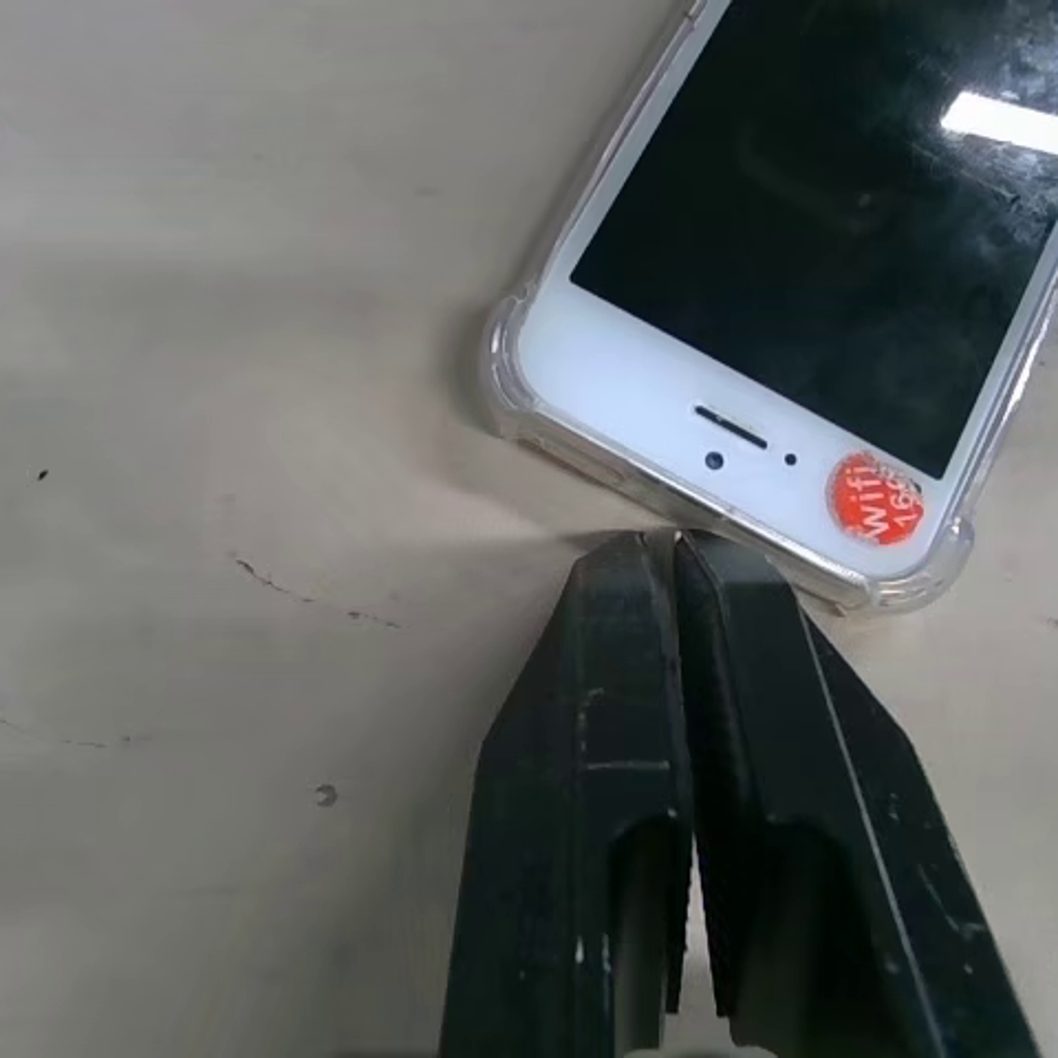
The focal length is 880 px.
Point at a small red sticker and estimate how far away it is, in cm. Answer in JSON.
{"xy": [876, 497], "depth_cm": 10.2}
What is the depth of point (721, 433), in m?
0.102
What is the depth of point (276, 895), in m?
0.088
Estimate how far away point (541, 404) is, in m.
0.100
